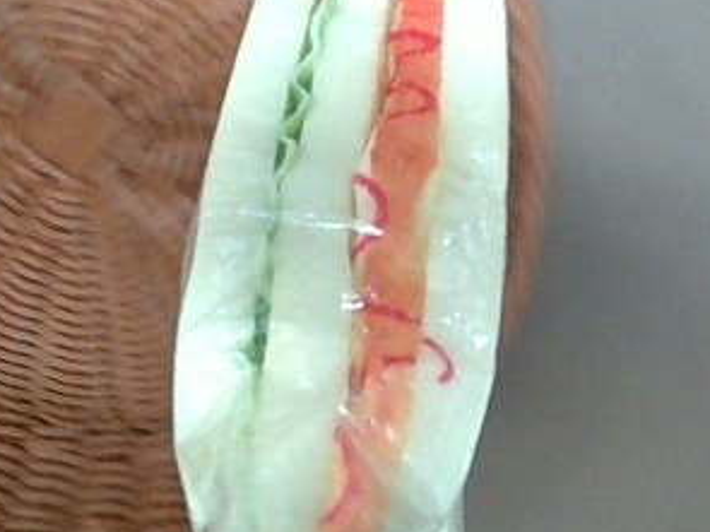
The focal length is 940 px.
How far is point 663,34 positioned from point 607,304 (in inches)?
3.65

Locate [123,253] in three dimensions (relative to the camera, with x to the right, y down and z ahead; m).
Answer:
(-0.078, -0.004, 0.322)

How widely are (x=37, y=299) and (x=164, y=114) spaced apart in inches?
3.18

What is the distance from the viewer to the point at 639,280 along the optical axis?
31.8 centimetres

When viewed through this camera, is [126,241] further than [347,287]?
Yes

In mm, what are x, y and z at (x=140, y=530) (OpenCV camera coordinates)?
(-70, 87, 313)

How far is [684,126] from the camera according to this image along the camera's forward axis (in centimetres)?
30.2

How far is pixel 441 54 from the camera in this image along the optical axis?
0.528ft

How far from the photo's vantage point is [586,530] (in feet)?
1.137

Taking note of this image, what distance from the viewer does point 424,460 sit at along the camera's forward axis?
13.2cm

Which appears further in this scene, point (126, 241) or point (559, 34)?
point (126, 241)

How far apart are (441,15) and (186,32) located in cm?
15.1

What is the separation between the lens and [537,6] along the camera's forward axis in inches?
11.66

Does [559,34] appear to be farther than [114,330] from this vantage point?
No

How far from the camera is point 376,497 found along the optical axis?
0.422 feet

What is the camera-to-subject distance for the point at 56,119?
1.022 feet

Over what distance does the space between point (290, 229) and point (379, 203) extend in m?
0.015

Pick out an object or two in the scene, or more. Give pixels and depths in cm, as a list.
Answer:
- wrapped sandwich [350, 362]: 13.6 cm
